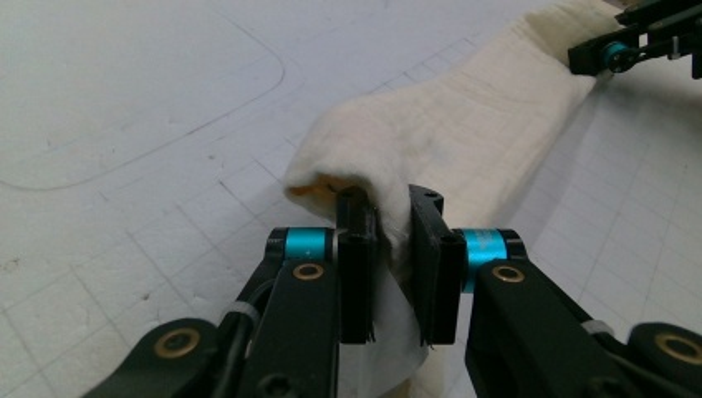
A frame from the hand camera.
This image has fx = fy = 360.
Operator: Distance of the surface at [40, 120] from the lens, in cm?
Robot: 15.9 cm
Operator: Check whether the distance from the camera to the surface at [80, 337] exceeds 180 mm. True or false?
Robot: false
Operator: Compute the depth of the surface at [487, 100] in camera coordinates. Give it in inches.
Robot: 8.3 in
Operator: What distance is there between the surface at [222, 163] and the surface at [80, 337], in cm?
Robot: 8.3 cm
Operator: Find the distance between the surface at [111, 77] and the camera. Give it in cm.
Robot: 18.2 cm
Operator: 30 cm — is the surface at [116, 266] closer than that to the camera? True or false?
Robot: true
